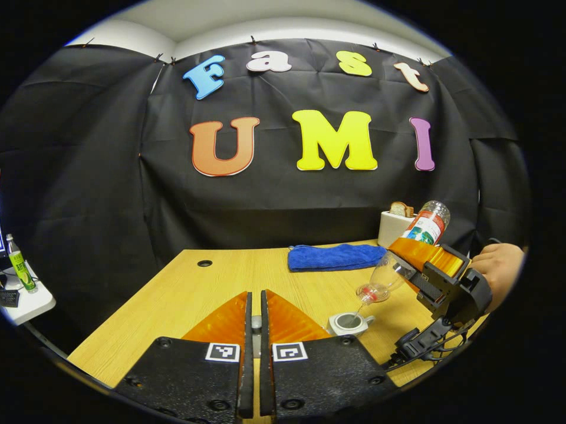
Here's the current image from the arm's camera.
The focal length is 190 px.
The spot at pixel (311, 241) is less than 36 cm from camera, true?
No.
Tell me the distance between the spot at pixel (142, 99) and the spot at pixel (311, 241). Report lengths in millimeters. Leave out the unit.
1123
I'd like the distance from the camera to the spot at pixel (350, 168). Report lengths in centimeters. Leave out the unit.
70.6
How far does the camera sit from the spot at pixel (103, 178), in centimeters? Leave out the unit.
44.8
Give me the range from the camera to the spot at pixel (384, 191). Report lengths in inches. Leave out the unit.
27.9
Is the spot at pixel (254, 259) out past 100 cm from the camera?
No.
